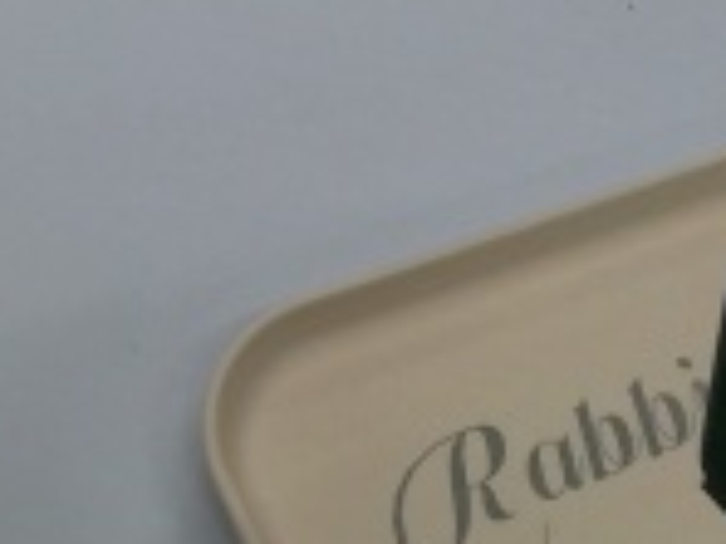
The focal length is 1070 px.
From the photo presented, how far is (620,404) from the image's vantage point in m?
0.23

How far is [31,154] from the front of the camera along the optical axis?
0.883ft

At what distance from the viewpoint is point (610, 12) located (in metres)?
0.33

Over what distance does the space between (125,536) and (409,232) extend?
0.336 ft

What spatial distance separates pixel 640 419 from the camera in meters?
0.23

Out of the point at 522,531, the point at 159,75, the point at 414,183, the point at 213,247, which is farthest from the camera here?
the point at 159,75

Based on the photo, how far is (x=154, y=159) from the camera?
27.2 cm

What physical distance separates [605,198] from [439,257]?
0.150 ft

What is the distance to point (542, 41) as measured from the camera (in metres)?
0.32

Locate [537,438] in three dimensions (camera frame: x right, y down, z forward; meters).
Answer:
(0.034, 0.034, 0.225)

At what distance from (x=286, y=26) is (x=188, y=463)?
0.15 meters

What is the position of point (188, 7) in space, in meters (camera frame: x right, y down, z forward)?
(-0.053, -0.080, 0.318)

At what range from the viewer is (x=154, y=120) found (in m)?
0.28

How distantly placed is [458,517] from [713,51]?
0.17 m

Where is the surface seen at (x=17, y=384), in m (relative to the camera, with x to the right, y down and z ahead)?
(-0.075, 0.024, 0.222)

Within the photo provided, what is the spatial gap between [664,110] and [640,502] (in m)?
0.12

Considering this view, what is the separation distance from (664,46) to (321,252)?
13.1cm

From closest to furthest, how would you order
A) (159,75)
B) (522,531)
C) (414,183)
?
(522,531)
(414,183)
(159,75)

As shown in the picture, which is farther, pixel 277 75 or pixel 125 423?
pixel 277 75

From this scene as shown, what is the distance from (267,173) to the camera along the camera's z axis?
0.892 feet

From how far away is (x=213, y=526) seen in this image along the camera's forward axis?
20.6 centimetres

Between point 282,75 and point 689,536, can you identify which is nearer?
point 689,536

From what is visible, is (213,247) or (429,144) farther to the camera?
(429,144)
